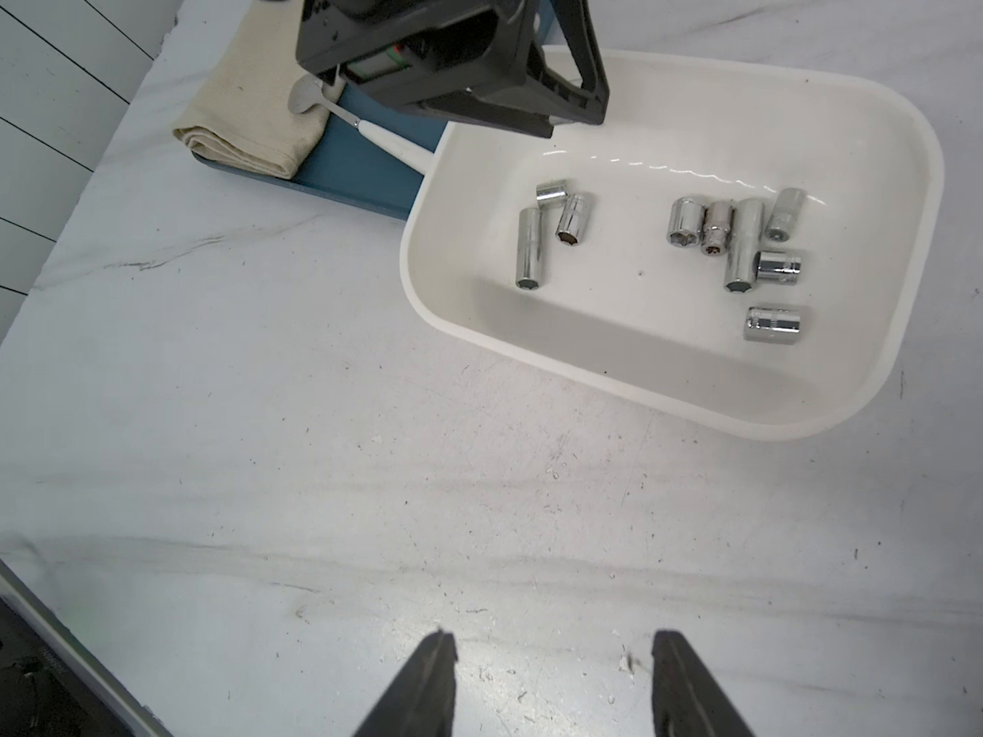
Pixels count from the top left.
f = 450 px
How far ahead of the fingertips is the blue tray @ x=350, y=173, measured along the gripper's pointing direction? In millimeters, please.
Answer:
Roughly 338 mm.
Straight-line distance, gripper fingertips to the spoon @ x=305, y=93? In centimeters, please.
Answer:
roughly 45.0 cm
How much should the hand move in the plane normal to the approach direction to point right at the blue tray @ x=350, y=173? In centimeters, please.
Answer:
You'd move 17.0 cm left and 7.9 cm up.
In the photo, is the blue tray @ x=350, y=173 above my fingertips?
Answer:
Yes.
